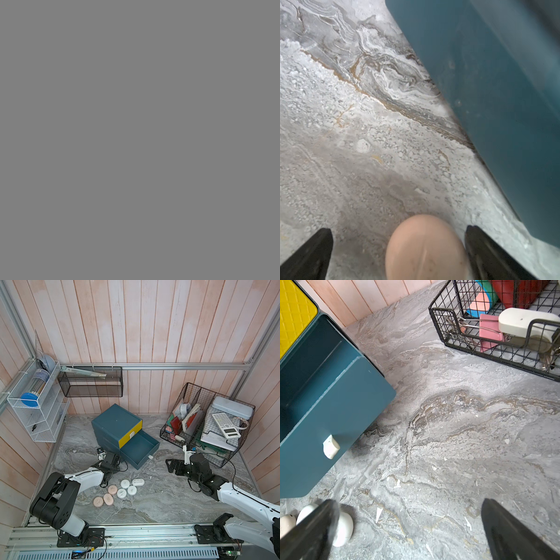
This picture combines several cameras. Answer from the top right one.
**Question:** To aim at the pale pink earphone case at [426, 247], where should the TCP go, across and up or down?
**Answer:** right: 0.6 in, down: 0.0 in

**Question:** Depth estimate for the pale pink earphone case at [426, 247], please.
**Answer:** 3.5 in

